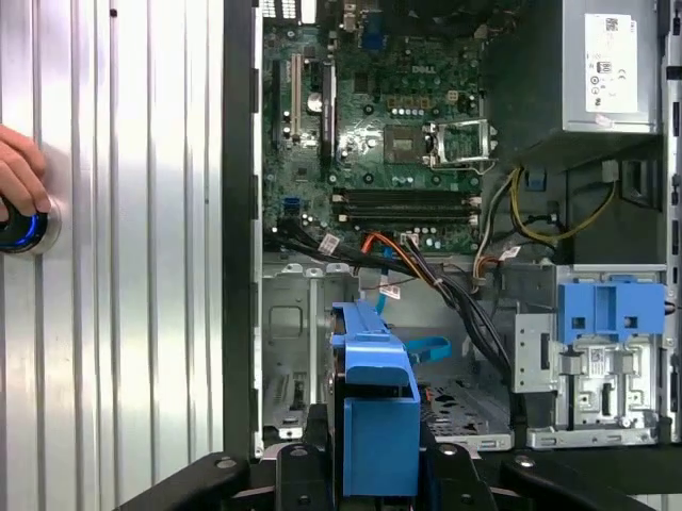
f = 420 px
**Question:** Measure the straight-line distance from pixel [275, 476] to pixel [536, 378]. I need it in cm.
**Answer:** 27.3 cm.

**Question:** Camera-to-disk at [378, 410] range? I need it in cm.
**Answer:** 11.1 cm.

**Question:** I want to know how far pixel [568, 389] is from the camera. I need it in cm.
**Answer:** 32.4 cm.

